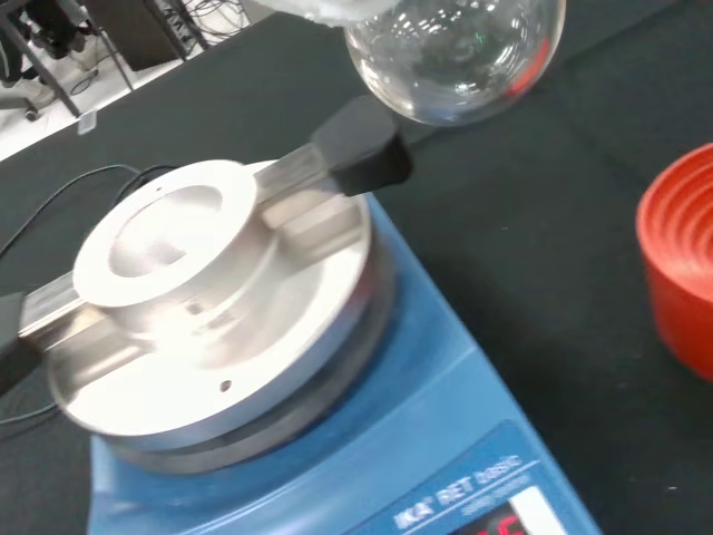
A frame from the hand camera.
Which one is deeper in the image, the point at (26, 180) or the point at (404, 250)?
point at (26, 180)
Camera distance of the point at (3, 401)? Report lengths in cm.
42.4
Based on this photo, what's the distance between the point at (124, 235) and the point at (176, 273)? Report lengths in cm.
4.9
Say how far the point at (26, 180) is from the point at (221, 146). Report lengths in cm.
22.8
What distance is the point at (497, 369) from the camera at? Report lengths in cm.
30.6
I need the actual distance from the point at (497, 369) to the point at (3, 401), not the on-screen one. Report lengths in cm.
30.7
